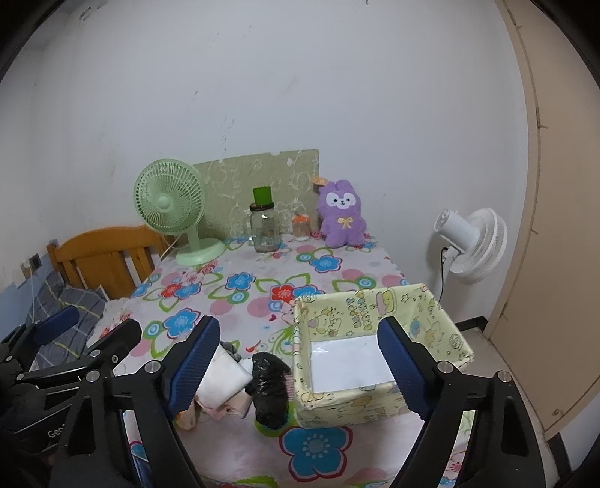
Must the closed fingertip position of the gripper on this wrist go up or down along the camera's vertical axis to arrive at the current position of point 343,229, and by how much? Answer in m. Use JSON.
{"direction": "up", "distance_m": 0.114}

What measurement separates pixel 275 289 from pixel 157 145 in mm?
654

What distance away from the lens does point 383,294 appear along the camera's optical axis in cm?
30.9

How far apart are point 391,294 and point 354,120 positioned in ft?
1.947

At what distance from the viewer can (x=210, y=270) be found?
24.03 inches

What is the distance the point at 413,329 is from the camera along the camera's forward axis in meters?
0.317

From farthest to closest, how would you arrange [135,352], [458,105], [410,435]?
[458,105], [135,352], [410,435]

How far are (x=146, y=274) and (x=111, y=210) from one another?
321 mm

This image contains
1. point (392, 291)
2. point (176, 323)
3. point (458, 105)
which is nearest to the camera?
point (392, 291)

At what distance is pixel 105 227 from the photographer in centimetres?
73.9

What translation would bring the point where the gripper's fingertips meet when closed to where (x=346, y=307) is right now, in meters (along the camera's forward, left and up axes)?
(0.184, -0.067, -0.034)

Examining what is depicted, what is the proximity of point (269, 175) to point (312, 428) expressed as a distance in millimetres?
693

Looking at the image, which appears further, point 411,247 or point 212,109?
point 411,247

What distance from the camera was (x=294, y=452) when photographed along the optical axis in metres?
0.196

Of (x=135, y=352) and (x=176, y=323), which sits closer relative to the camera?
(x=135, y=352)

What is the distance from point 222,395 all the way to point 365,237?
622mm

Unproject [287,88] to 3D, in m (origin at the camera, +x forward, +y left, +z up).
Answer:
(0.585, 0.035, 0.527)

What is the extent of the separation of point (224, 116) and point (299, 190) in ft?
1.162

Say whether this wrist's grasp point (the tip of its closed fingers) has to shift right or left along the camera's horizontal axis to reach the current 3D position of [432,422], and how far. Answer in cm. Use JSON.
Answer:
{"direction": "right", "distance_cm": 3.8}

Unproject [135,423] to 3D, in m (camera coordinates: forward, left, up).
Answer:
(0.204, 0.236, -0.241)

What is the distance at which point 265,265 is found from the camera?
608 mm

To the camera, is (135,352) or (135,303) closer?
(135,352)

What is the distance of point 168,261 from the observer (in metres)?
0.682

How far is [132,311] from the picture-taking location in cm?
44.5

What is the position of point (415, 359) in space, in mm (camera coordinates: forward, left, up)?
(75, -46, -40)

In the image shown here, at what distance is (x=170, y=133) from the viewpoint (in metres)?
0.620

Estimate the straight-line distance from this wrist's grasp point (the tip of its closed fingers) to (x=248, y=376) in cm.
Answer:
19.6
